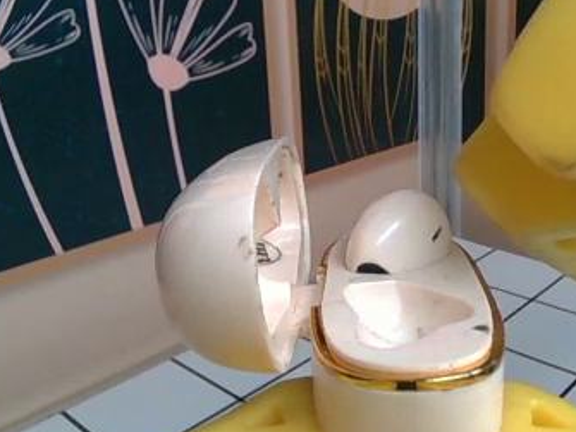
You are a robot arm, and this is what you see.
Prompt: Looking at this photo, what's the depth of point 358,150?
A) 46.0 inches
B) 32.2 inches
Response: B

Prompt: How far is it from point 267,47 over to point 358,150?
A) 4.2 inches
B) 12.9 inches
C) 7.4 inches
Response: C

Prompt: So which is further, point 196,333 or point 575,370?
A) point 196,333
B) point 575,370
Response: B

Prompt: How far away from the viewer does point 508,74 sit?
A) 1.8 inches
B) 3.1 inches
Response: B

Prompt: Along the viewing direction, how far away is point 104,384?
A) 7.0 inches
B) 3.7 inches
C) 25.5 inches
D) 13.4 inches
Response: C

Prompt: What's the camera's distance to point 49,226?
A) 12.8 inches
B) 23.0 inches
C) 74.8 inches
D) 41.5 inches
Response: B

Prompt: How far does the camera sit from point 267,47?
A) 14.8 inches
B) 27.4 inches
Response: B

